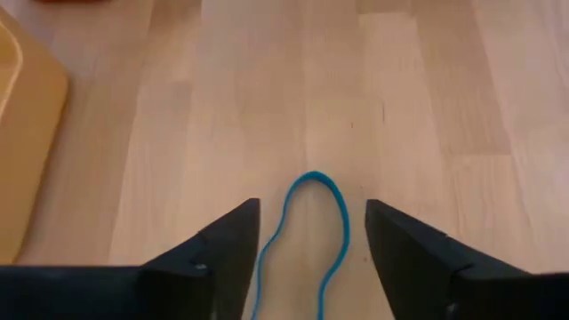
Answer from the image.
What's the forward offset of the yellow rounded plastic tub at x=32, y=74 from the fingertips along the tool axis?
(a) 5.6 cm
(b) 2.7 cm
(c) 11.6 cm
(c)
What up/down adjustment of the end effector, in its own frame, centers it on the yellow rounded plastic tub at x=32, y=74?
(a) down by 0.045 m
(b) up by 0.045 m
(b)
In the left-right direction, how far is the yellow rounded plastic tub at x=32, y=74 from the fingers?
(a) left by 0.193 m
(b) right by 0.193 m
(a)
